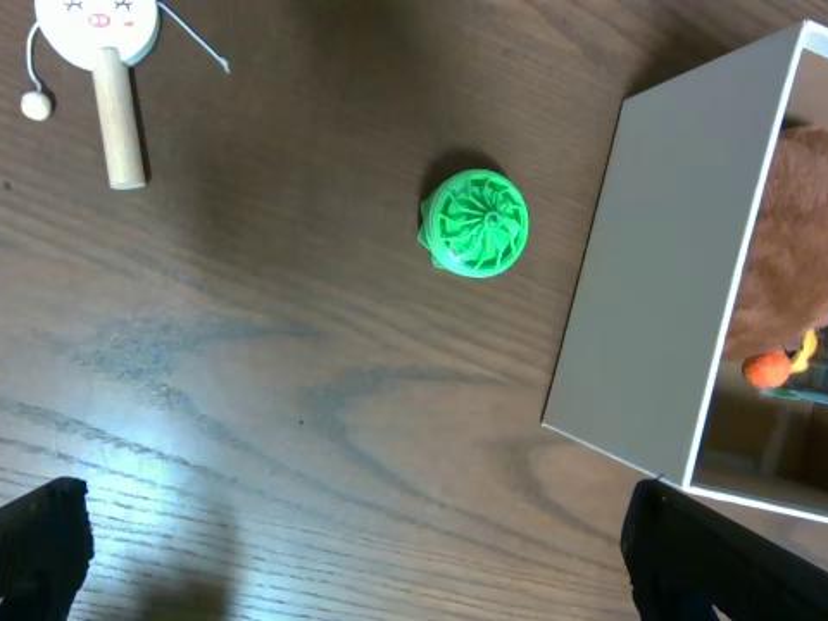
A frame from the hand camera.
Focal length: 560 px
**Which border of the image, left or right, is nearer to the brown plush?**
right

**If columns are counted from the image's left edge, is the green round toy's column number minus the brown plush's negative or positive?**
negative

